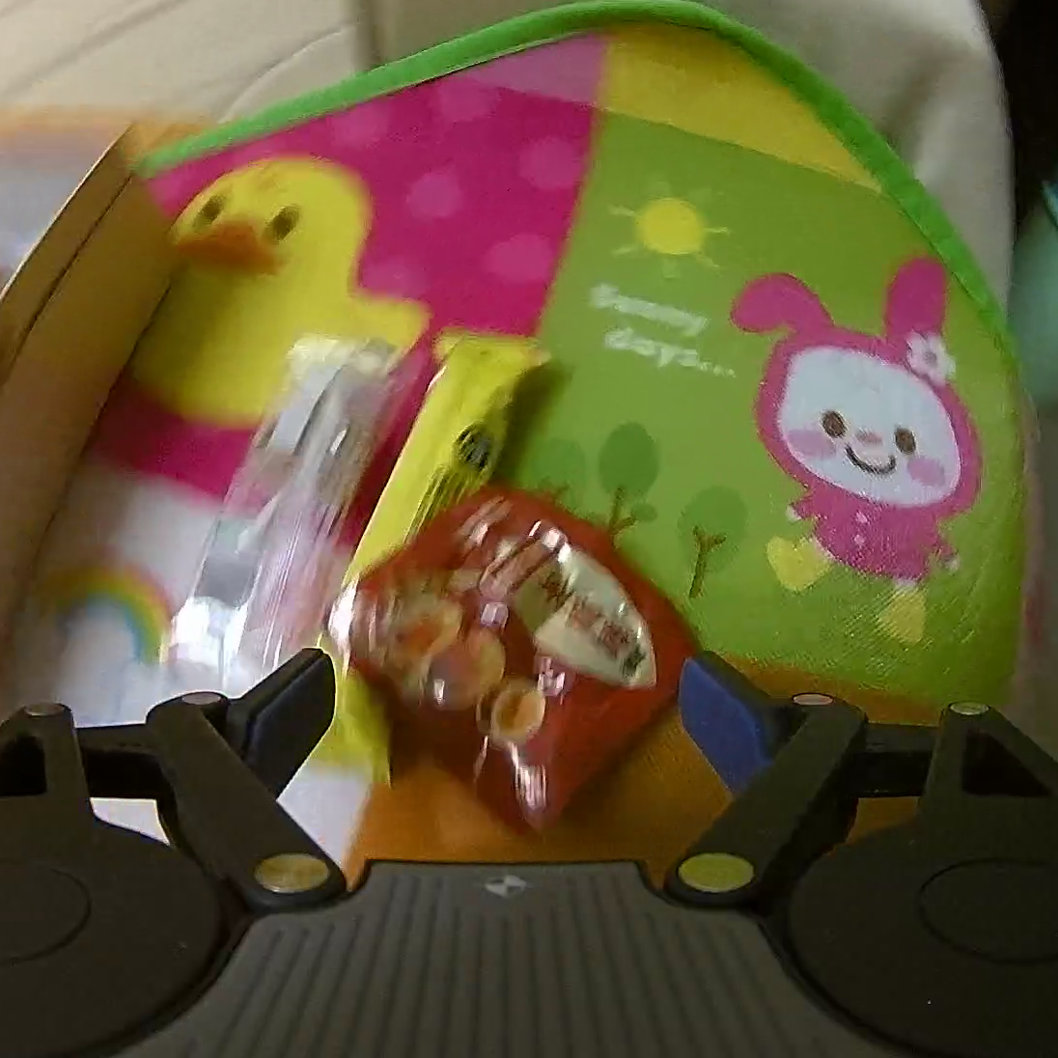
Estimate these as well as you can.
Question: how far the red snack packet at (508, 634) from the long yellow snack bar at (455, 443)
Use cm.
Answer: around 5.3 cm

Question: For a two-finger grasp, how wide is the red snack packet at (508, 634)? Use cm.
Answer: around 7.0 cm

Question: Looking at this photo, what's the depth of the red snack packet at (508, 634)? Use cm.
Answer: around 16.2 cm

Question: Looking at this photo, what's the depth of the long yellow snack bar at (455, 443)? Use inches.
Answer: around 7.3 in

